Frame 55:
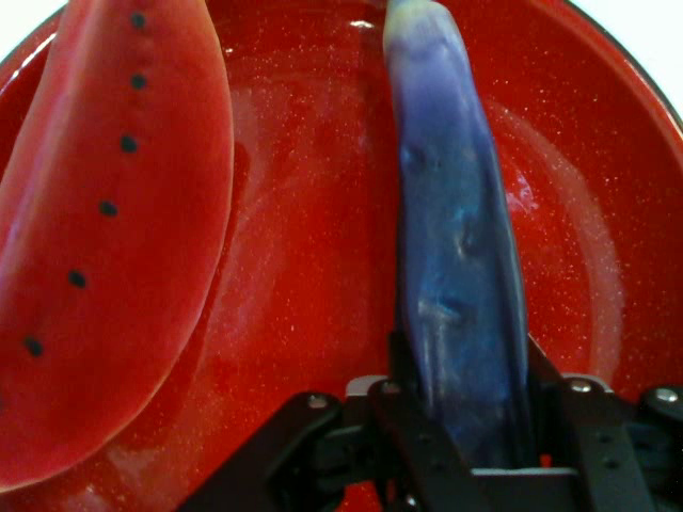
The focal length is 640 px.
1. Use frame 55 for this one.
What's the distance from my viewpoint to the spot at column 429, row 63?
18 cm
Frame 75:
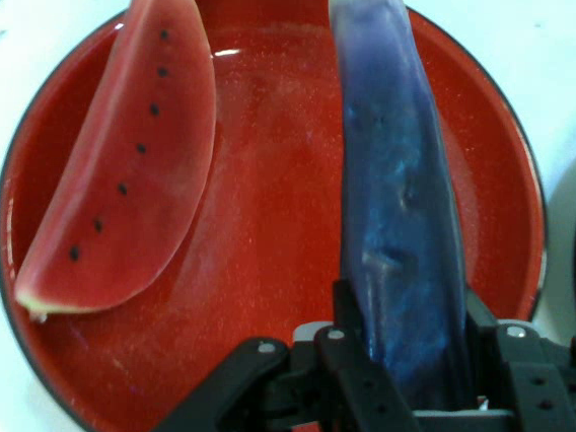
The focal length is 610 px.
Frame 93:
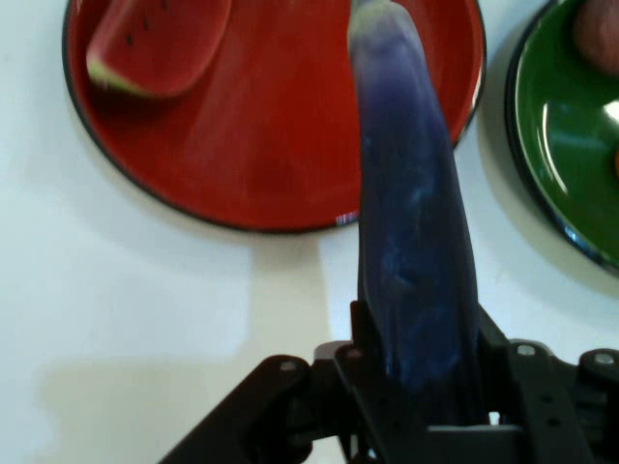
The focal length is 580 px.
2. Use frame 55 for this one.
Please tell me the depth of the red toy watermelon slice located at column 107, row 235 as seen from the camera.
17 cm
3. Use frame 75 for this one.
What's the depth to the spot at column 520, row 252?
28 cm
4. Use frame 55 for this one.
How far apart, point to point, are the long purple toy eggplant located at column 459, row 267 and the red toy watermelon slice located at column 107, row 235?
9 cm
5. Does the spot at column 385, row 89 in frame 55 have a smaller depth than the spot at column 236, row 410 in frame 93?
No
